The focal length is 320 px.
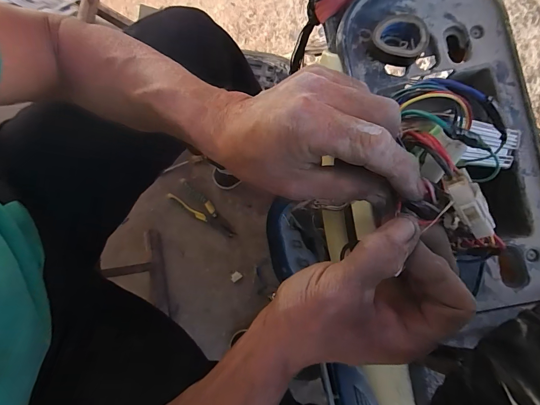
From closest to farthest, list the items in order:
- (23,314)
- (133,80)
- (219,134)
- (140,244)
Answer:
(219,134)
(133,80)
(23,314)
(140,244)

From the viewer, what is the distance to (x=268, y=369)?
0.689 ft

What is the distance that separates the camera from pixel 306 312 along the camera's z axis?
18.8 cm

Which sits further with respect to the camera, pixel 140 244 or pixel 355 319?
pixel 140 244

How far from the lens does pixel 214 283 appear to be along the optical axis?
0.821 metres

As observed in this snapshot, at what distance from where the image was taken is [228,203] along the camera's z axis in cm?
85.6

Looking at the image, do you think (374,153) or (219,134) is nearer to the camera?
(374,153)

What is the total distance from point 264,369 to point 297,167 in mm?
132

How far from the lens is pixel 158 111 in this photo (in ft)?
0.870

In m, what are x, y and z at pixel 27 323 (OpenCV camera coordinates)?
(-0.233, 0.116, 0.311)

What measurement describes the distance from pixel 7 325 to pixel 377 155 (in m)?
0.338

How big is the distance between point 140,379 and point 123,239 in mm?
513

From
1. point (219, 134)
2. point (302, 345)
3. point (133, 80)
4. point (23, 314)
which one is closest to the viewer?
point (302, 345)

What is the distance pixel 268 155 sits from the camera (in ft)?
0.657

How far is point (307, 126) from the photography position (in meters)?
0.179

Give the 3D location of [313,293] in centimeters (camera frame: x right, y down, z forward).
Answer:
(2.6, 5.3, 18.8)

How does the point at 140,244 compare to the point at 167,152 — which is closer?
the point at 167,152

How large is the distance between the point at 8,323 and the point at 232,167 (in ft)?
0.827

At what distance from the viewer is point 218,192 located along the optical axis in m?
0.862

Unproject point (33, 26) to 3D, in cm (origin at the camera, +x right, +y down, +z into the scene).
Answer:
(-22.0, -16.4, 30.2)

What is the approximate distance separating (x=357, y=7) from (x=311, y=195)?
20.0 centimetres

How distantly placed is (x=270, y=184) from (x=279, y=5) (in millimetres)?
928

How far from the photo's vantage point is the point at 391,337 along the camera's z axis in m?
0.188
